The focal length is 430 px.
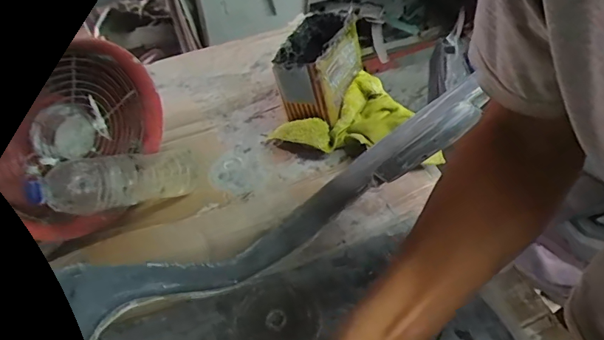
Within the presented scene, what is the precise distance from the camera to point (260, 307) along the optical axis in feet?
1.760

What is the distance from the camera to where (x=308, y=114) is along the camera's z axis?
739 millimetres

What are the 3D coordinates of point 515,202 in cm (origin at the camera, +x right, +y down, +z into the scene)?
(16.7, 2.5, 33.6)

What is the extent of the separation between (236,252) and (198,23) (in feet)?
4.365

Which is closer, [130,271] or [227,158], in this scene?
[130,271]

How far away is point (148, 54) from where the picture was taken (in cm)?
176.2

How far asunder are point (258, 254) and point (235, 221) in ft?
0.400

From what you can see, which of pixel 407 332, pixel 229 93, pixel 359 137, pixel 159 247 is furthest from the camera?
pixel 229 93

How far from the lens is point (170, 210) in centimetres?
69.8

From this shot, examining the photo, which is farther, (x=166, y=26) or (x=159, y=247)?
(x=166, y=26)

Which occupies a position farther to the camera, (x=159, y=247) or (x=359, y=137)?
(x=359, y=137)

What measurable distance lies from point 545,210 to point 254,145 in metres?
0.549

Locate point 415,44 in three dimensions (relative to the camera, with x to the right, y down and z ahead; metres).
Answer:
(0.634, -0.700, 2.398)

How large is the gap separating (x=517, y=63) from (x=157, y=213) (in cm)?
57.1

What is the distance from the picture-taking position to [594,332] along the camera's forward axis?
0.482 meters

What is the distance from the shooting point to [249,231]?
0.633m

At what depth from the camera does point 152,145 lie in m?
0.707

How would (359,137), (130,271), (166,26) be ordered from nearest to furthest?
(130,271) → (359,137) → (166,26)

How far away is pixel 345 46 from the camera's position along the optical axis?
2.448 feet

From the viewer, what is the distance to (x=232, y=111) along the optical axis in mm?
875

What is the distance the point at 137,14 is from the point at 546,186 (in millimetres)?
2146

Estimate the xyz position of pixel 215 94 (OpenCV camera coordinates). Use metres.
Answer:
(-0.182, -0.158, 0.907)

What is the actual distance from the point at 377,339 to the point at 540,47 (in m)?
0.232
